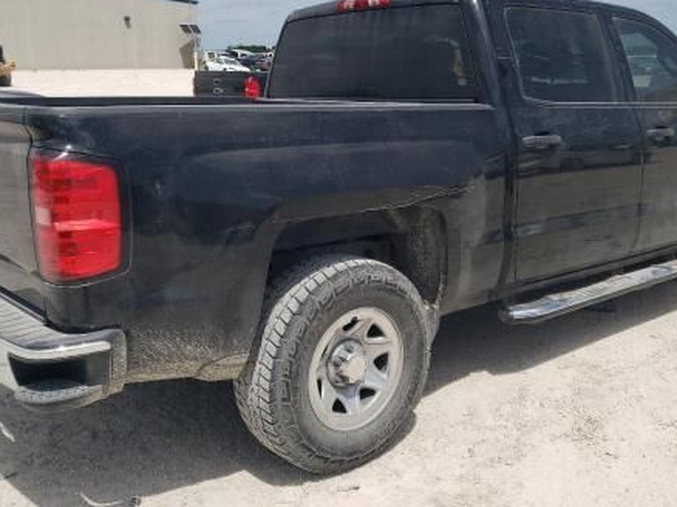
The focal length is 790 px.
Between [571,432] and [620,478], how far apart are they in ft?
1.38

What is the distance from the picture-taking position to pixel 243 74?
16857 mm

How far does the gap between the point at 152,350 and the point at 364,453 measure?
104 centimetres

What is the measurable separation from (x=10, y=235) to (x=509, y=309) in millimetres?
2288

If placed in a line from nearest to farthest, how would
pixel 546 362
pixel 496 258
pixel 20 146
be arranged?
pixel 20 146 < pixel 496 258 < pixel 546 362

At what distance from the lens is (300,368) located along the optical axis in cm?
299

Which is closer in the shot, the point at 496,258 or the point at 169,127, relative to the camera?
the point at 169,127

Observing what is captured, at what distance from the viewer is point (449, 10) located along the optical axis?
381cm

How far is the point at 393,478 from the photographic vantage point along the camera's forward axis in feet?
10.6

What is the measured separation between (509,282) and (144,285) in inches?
75.6

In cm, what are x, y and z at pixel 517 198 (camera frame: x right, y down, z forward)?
(85, -26, 371)

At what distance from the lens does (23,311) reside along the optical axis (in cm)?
277

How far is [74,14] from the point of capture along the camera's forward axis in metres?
62.9

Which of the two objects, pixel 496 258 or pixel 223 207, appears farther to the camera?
pixel 496 258

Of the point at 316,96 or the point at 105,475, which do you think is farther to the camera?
the point at 316,96

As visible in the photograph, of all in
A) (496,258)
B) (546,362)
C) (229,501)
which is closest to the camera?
(229,501)

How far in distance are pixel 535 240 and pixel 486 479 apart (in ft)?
4.10

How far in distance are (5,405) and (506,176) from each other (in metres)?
2.62

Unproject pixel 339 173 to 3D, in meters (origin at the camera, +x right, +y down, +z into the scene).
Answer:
(0.00, -0.30, 3.01)

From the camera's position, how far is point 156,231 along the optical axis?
2590mm

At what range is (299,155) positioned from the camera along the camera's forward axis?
2894mm

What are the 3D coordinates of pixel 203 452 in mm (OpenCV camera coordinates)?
(-584, 858, 3446)

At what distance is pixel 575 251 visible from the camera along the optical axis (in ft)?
13.5
